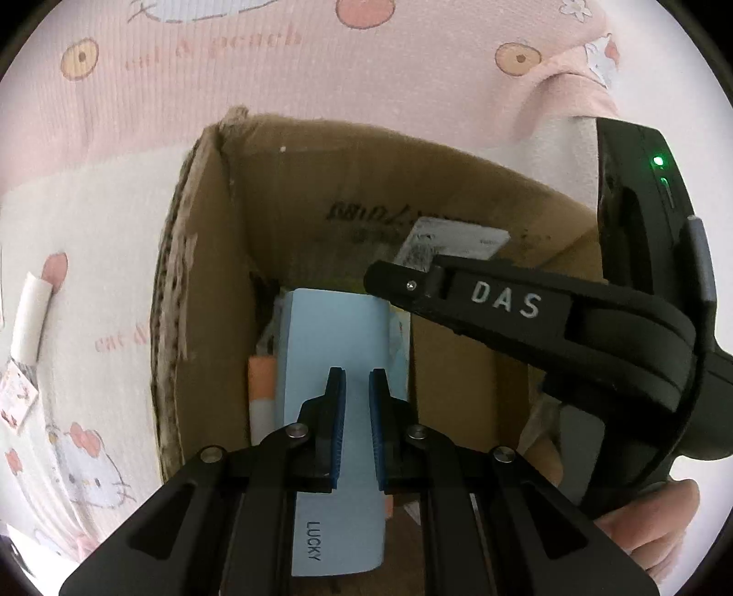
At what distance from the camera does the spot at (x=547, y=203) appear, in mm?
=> Roughly 148 mm.
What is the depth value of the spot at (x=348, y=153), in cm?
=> 11.1 cm or so.
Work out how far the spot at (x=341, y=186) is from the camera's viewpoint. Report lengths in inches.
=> Close to 5.1 in.
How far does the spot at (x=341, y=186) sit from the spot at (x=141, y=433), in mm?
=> Around 307 mm.
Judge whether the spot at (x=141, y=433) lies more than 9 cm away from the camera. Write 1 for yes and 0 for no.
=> 1
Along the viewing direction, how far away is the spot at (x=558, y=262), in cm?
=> Depth: 21.7 cm.
